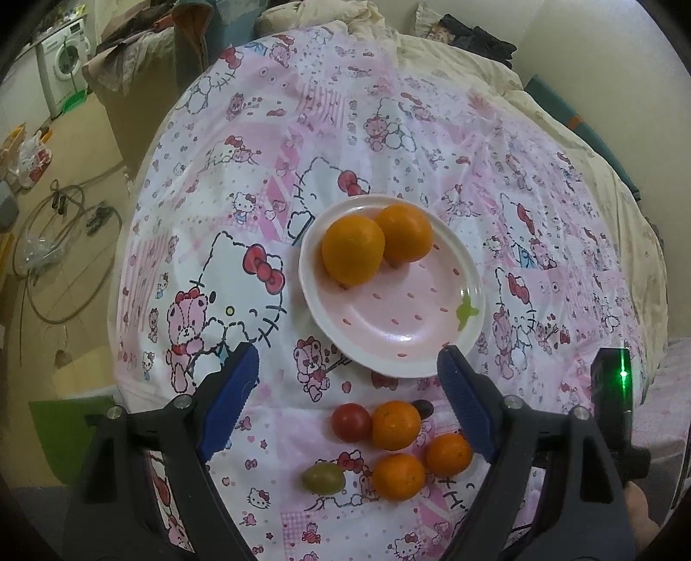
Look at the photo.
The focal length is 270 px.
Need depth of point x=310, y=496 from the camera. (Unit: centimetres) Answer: 15.3
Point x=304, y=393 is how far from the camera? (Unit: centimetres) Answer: 19.6
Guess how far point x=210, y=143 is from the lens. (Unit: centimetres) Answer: 27.4
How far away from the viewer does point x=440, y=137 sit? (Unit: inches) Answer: 16.8
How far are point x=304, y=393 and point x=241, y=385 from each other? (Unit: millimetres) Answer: 118
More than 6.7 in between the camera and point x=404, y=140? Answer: yes
